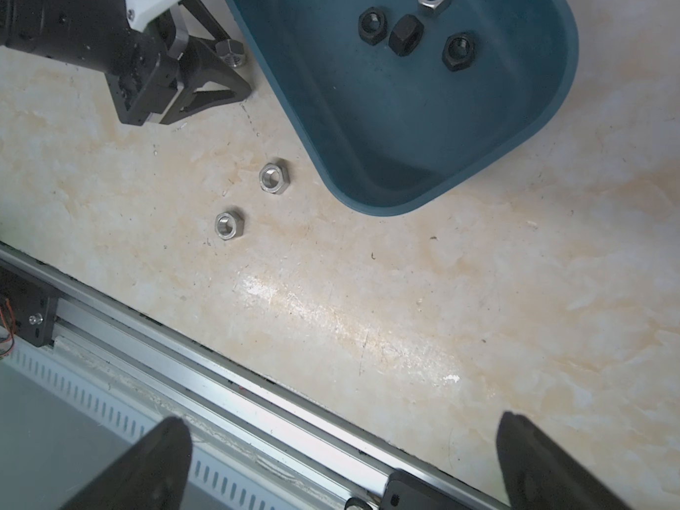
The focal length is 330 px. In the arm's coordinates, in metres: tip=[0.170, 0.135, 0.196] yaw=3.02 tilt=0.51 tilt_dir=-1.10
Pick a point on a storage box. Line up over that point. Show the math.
Storage box: pixel (390, 131)
Where the gripper would land: (413, 288)
Error right in the image ≈ -0.021 m
Error up in the image ≈ 0.118 m
Image right, in the arm's axes = (cos(yaw), sin(yaw)) = (cos(3.02), sin(3.02)) = (-0.993, 0.121)
Image up, in the arm's axes = (-sin(yaw), cos(yaw)) = (-0.121, -0.993)
Move = error right × image right + error up × image up = -0.021 × (-0.993, 0.121) + 0.118 × (-0.121, -0.993) = (0.007, -0.120) m
New position = tip + move = (0.170, 0.135) + (0.007, -0.120) = (0.177, 0.015) m
Length of the move = √(0.007² + (-0.120)²) = 0.120 m
Lined up already (within 0.02 m)? 0.120 ≥ 0.02, so no
